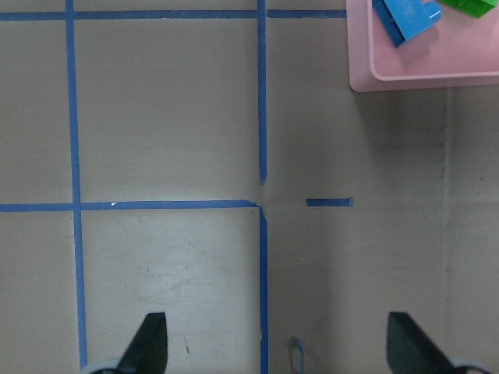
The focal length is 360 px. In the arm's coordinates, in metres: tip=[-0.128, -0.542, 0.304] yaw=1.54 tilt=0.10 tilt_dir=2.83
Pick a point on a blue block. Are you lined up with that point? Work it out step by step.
Blue block: pixel (410, 16)
Going straight down, the gripper lands at: (257, 227)
Error right in the picture ≈ 0.184 m
Error up in the picture ≈ 0.250 m
Picture right, in the arm's axes = (cos(yaw), sin(yaw)) = (cos(1.54), sin(1.54)) = (0.031, 1.000)
Picture up, in the arm's axes = (-sin(yaw), cos(yaw)) = (-1.000, 0.031)
Move = error right × picture right + error up × picture up = 0.184 × (0.031, 1.000) + 0.250 × (-1.000, 0.031) = (-0.244, 0.192) m
Goal = tip + move = (-0.128, -0.542) + (-0.244, 0.192) = (-0.372, -0.350) m
Distance to move = √((-0.244)² + 0.192²) = 0.310 m
Lined up (within 0.02 m)? 0.310 ≥ 0.02, so no
